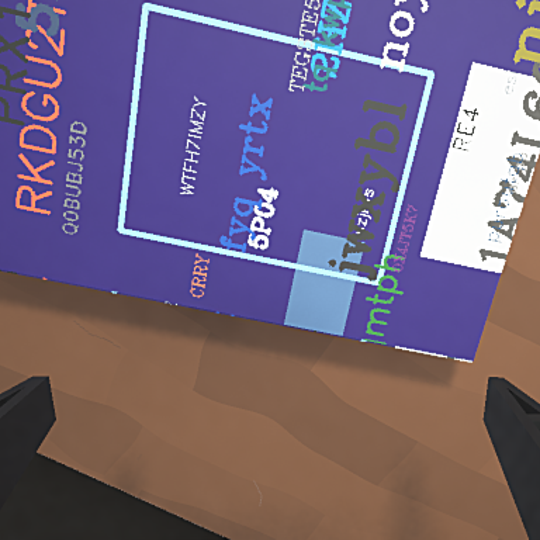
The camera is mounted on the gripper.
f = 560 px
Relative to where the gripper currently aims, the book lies 0.004 m to the left and 0.047 m up.
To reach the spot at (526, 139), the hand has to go right.
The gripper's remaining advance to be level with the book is 0.065 m.
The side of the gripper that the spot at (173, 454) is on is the left.
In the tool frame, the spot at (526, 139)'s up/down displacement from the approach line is 0.051 m up.
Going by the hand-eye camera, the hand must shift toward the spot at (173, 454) down.
